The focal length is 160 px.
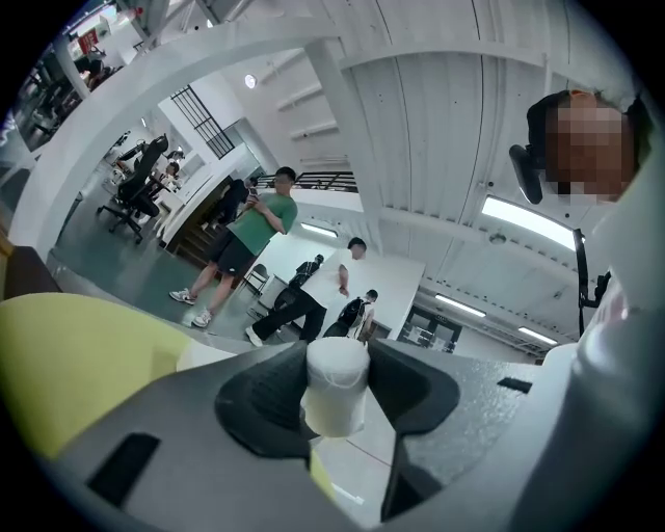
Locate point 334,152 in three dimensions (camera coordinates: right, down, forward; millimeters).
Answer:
(-78, -4802, 6010)

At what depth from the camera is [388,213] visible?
7.884ft

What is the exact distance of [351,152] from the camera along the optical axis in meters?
1.677

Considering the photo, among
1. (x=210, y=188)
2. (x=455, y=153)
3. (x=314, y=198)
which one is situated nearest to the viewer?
(x=455, y=153)

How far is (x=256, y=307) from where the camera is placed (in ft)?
9.282

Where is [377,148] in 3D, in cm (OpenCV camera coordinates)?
(52.2, -143.9, 168.3)

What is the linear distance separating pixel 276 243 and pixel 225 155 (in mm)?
4228

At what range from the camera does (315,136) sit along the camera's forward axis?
223.73 inches

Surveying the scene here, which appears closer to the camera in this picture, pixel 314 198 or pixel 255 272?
pixel 314 198

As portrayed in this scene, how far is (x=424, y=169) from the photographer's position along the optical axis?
158.4cm

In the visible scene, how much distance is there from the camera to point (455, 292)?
127.10 inches

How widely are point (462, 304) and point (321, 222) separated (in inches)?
154.28

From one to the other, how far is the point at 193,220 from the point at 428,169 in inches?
133.04

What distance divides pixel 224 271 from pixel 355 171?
1.903 m

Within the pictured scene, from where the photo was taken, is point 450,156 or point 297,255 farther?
point 297,255

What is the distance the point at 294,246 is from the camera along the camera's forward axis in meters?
4.527

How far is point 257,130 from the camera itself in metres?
5.009
